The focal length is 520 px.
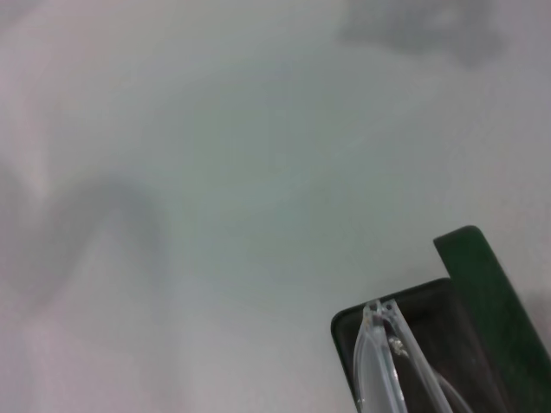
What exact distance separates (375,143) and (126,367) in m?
0.173

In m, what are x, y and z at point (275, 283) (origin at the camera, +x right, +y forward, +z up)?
(0.000, 0.262, -0.039)

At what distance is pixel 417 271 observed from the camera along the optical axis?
0.253 m

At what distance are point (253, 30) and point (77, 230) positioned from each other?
164 mm

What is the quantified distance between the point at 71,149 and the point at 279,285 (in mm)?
155

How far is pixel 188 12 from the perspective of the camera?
0.357 m

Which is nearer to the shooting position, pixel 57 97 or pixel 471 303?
pixel 471 303

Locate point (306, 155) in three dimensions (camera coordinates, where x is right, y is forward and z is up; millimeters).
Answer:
(17, 291, 28)

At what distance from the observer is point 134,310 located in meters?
0.267

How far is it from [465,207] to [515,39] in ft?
0.368

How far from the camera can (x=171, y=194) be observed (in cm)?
29.3

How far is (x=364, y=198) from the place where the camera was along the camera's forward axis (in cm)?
27.4

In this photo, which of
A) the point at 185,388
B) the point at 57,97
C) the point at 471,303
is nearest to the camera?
the point at 471,303

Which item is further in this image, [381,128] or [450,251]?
[381,128]

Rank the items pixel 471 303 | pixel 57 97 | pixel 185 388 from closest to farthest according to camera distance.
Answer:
pixel 471 303, pixel 185 388, pixel 57 97

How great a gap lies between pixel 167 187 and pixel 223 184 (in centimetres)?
3.2

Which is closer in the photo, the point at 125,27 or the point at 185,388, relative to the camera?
the point at 185,388

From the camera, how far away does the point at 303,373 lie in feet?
0.793

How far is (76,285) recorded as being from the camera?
0.278m

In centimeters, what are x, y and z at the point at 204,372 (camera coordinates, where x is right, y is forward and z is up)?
(-3.4, 24.9, -7.9)

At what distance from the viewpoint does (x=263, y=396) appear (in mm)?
240

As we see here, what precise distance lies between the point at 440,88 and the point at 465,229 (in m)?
0.141

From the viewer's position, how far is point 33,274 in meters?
0.285
